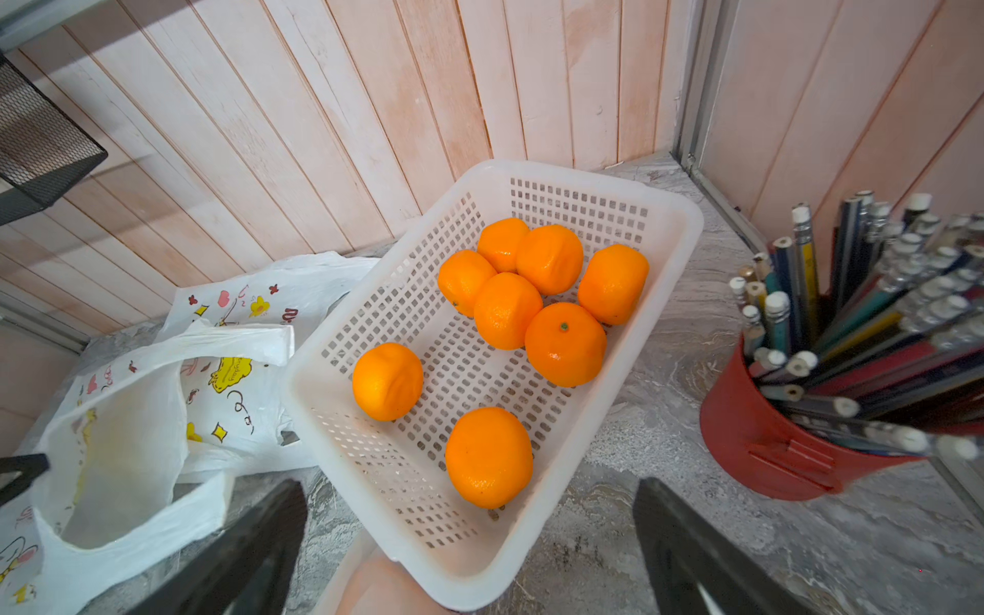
[request] what's the side-to-side gap from the fingers to the white perforated plastic basket near (685, 216)
a) right by 182 mm b) left by 182 mm
[reply] a) right by 182 mm
[request] How far must the jaws travel forward to reach the level of the white perforated plastic basket near (685, 216)?
a) 595 mm b) 374 mm c) 147 mm d) 235 mm
[reply] d) 235 mm
[request] Should the gripper go up or down in the onboard camera view so it's aimed squarely at the white perforated plastic basket near (685, 216)?
a) down b) up
[reply] b) up
